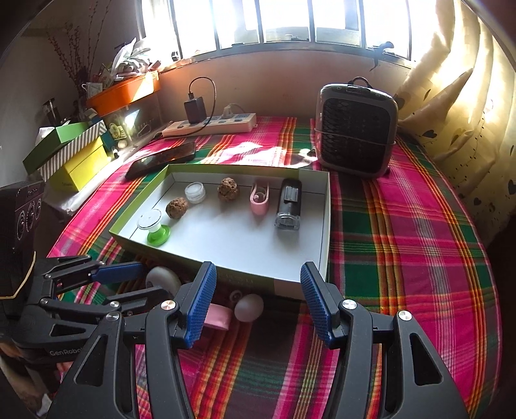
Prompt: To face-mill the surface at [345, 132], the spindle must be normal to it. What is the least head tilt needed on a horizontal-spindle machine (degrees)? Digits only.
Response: 9

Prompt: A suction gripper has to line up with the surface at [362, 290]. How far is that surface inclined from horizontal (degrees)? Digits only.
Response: 0

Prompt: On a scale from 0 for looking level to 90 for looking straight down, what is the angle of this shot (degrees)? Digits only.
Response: 44

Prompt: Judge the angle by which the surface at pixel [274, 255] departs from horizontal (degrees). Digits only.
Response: 0

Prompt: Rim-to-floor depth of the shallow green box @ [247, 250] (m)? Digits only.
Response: 0.035

